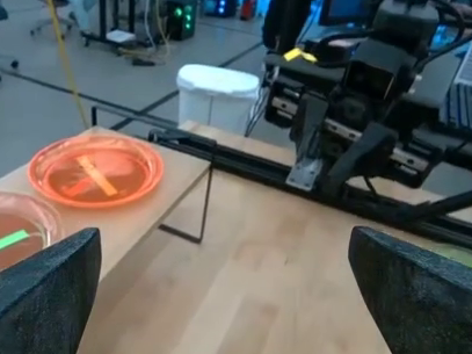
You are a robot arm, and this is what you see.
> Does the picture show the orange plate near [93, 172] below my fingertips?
No.
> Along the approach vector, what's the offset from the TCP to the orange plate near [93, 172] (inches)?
About 13.3 in.
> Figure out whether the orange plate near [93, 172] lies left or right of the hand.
Left.
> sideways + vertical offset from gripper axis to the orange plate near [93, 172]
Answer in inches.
Left by 5.2 in, then down by 3.4 in.
